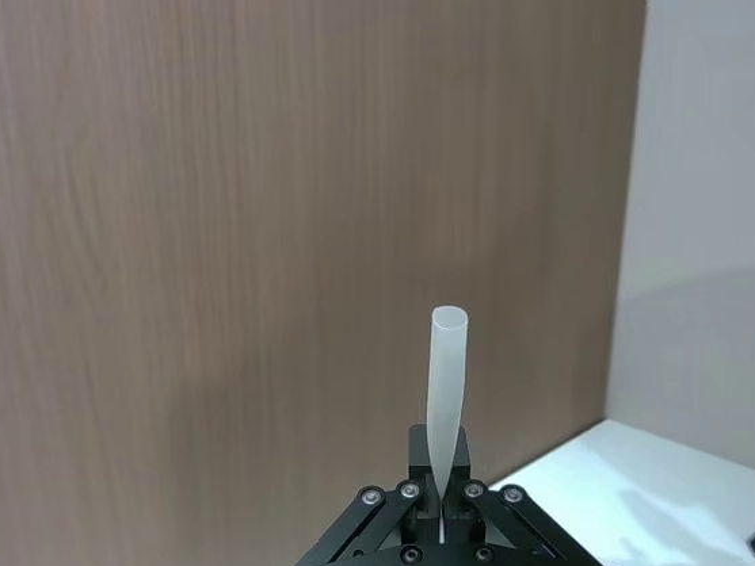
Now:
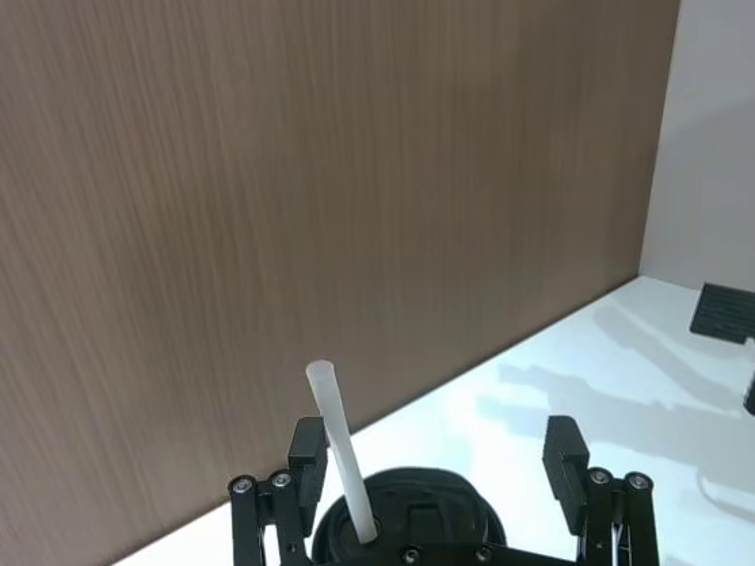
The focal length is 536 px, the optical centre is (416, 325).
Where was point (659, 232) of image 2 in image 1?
[621, 381]
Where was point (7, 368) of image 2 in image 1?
[65, 509]
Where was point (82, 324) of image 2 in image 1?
[130, 470]
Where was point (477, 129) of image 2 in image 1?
[462, 304]
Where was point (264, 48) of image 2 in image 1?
[300, 255]
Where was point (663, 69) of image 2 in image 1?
[618, 249]
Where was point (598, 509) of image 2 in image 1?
on the gripper
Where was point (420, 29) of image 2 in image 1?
[419, 234]
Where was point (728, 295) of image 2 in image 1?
moved
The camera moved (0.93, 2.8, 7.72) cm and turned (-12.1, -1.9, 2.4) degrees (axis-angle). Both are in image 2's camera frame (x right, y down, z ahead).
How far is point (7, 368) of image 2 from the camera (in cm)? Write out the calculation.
Same point in image 1: (65, 509)
Lens distortion: small
Corrected for the turn = (65, 509) rotated by (12.1, 1.9, -2.4) degrees = (111, 400)
Parallax in x = 111 - 7 = 104 px
Pixels from centre = 111 - 416 = -305 px
Depth = (focal length * move right - pixels from centre * move ahead) / parallax = (536 * 0.93 - (-305) * 7.72) / 104 = (498.48 - (-2354.6)) / 104 = 2853.08 / 104 = 27.4 cm
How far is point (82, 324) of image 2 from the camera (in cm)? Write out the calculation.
Same point in image 1: (130, 470)
Lens distortion: small
Corrected for the turn = (130, 470) rotated by (12.1, 1.9, -2.4) degrees = (166, 363)
Parallax in x = 166 - 82 = 84 px
Pixels from centre = 166 - 416 = -250 px
Depth = (focal length * move right - pixels from centre * move ahead) / parallax = (536 * 0.93 - (-250) * 7.72) / 84 = (498.48 - (-1930)) / 84 = 2428.48 / 84 = 28.9 cm
